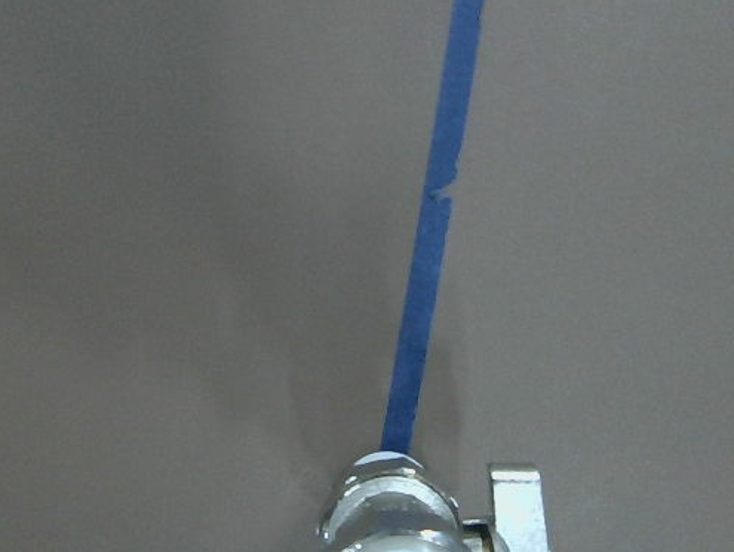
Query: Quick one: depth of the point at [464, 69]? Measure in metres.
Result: 0.225
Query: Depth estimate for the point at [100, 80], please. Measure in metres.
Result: 0.225
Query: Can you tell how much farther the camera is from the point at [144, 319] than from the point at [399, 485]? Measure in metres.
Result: 0.036
